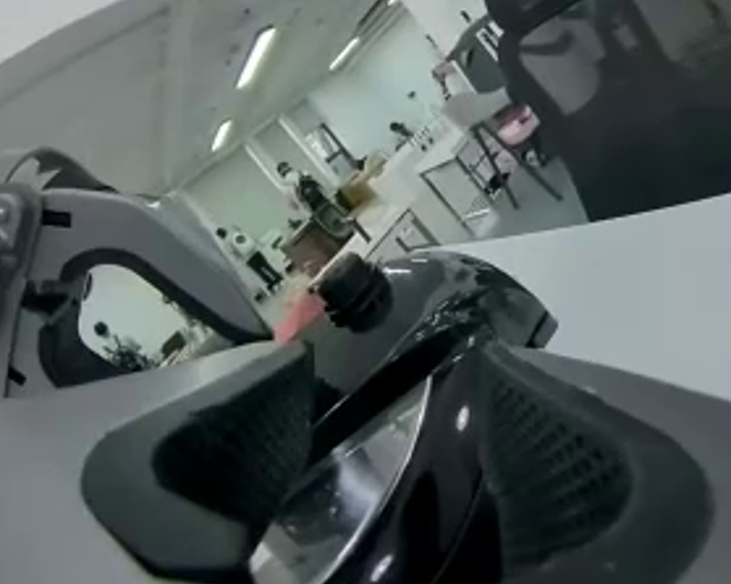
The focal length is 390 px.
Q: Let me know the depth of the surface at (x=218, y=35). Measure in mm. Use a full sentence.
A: The z-distance from the camera to the surface at (x=218, y=35) is 3432 mm.
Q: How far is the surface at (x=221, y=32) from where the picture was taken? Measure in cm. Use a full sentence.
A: The camera is separated from the surface at (x=221, y=32) by 341.3 cm.
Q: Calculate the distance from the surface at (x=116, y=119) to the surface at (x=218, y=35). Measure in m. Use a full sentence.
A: A string stretched from the surface at (x=116, y=119) to the surface at (x=218, y=35) would measure 1.394 m.
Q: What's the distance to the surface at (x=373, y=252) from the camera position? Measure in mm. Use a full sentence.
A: The distance between the lens and the surface at (x=373, y=252) is 2505 mm.
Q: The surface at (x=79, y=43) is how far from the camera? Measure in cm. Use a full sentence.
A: The surface at (x=79, y=43) appears at a camera distance of 184.3 cm.
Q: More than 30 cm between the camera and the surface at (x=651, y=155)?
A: yes
